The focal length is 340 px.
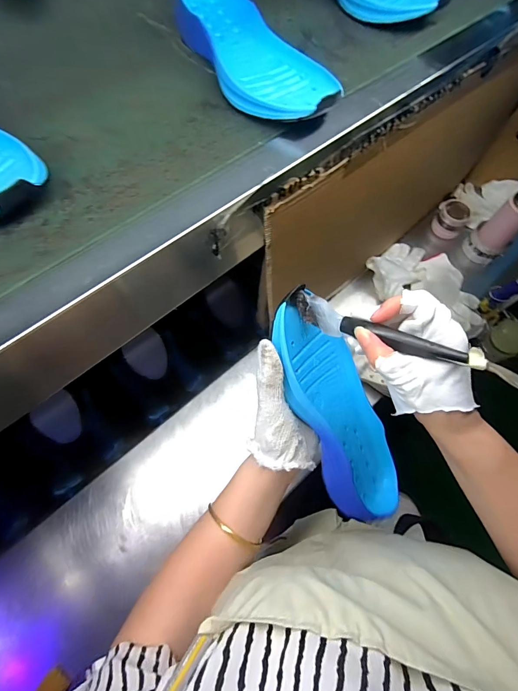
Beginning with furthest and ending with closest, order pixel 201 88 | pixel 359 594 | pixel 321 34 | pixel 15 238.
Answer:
1. pixel 321 34
2. pixel 201 88
3. pixel 15 238
4. pixel 359 594

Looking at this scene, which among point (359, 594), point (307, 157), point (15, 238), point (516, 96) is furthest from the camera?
point (516, 96)

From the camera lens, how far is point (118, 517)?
0.597 meters

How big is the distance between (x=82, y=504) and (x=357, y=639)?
0.529 meters

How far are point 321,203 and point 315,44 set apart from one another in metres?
0.230

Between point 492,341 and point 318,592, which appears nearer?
point 318,592

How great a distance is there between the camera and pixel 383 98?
339 mm

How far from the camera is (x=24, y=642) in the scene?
0.551 m

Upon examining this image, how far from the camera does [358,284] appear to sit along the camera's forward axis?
750 mm

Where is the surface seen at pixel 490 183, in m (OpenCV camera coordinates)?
(0.599, -0.419, 0.815)

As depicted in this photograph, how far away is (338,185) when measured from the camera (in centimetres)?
54.8

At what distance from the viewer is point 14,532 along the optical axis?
617 millimetres

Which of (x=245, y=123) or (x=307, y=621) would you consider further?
(x=245, y=123)

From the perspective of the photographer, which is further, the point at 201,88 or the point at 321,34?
the point at 321,34

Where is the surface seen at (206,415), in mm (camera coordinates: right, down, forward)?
(-93, 125, 653)

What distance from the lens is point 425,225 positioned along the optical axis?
794 millimetres

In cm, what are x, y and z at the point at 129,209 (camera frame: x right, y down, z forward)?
(-11.2, -12.0, 29.4)

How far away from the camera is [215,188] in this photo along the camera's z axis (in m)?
0.299

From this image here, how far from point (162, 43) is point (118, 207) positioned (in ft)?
0.822

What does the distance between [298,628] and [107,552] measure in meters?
0.470

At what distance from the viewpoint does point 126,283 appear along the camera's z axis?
71.7 centimetres

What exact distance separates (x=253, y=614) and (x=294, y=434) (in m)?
0.131

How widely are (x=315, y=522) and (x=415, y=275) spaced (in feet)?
1.725
